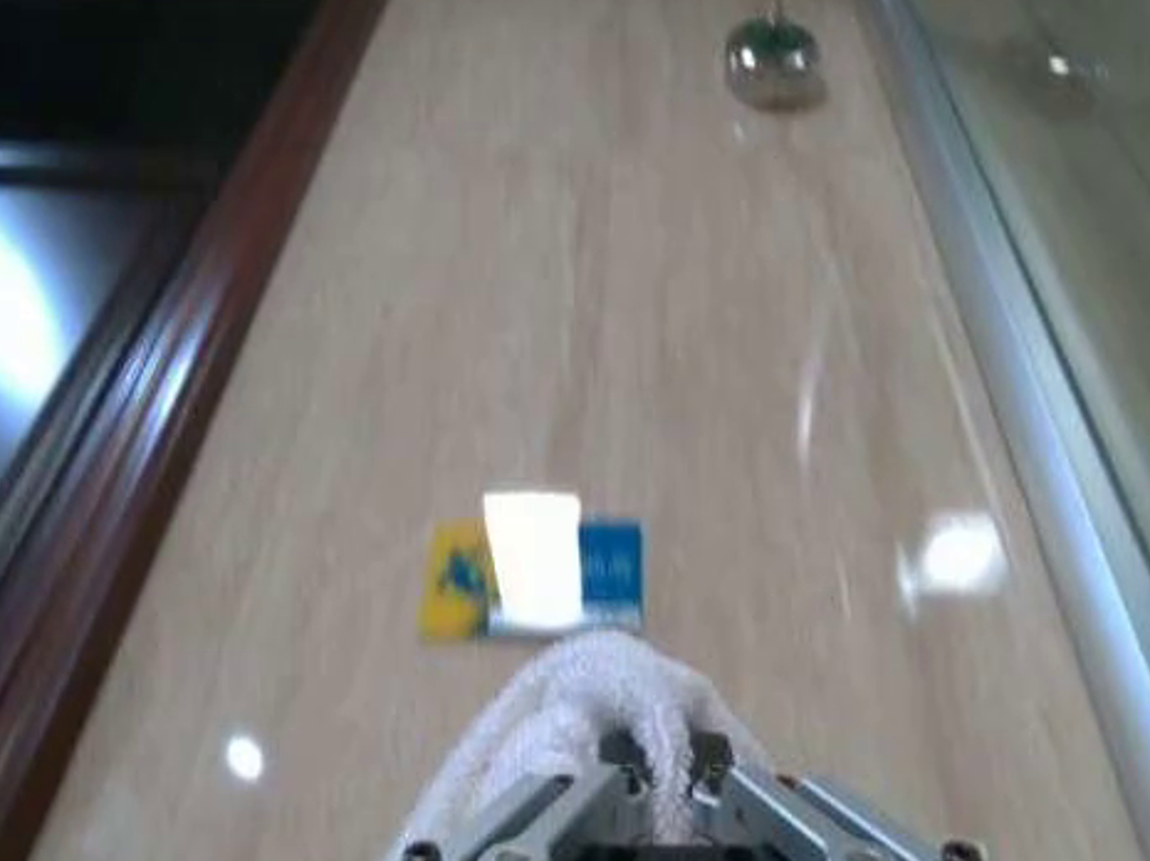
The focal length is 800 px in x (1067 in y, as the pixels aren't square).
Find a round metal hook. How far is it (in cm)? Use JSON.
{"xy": [770, 53], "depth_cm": 75.4}
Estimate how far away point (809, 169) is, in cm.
69.0
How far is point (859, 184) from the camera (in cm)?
67.6
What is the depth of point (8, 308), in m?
0.75
